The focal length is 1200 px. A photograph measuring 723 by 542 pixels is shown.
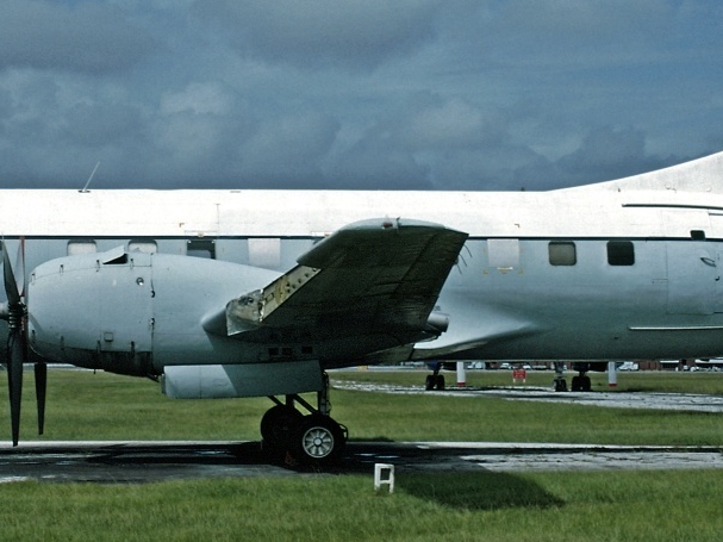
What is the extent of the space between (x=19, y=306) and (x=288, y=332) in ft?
14.2

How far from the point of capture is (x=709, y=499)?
1555 centimetres

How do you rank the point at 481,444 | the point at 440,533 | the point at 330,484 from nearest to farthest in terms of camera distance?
the point at 440,533
the point at 330,484
the point at 481,444

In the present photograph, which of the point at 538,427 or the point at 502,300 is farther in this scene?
the point at 538,427

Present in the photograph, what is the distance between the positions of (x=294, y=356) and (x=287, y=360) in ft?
0.42

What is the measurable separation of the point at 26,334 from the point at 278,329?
3.99m

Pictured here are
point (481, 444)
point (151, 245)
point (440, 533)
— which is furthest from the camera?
point (481, 444)

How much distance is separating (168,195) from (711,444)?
12.4 metres

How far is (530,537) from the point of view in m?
12.5

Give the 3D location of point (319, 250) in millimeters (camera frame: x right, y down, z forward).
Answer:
(-539, -260, 15551)

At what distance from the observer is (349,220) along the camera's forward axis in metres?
21.8

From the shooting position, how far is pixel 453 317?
21.7 meters

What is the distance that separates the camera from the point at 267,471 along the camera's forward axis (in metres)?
19.0

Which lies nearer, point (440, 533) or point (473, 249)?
point (440, 533)

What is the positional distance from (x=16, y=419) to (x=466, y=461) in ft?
24.9

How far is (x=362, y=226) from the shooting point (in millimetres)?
14674

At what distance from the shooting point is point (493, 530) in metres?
13.0

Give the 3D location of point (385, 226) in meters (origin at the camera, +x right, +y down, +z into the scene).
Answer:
(0.29, -0.54, 14.62)

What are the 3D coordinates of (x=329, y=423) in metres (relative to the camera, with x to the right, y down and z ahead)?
(-0.52, 2.47, 19.36)

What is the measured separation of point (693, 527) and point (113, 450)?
45.5ft

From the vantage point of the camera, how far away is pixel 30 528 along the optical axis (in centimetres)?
1290

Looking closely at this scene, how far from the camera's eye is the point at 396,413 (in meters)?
37.1
